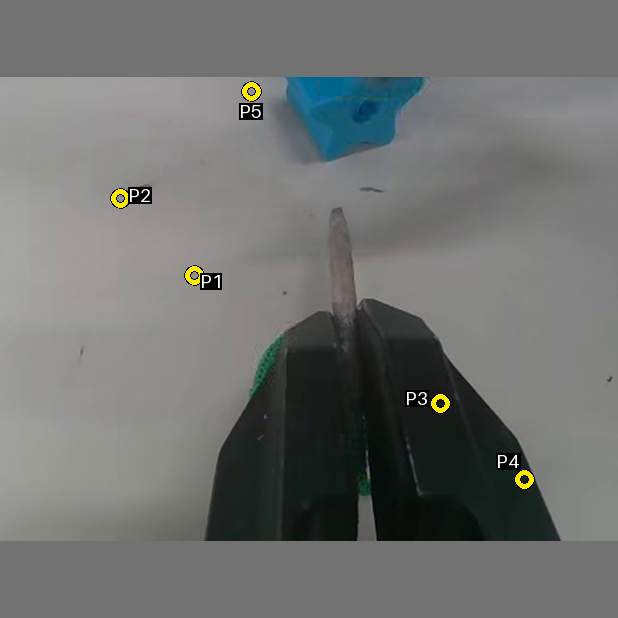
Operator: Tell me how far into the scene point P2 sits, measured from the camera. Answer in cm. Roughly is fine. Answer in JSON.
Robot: {"result_cm": 14}
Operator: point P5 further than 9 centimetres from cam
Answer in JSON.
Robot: {"result": true}
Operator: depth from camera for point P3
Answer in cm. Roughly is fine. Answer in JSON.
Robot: {"result_cm": 7}
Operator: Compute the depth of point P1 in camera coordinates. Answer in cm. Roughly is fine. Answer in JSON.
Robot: {"result_cm": 13}
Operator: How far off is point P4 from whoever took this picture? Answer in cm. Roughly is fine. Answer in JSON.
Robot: {"result_cm": 6}
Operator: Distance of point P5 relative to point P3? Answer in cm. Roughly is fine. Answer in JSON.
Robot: {"result_cm": 12}
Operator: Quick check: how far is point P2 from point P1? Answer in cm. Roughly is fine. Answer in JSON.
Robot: {"result_cm": 3}
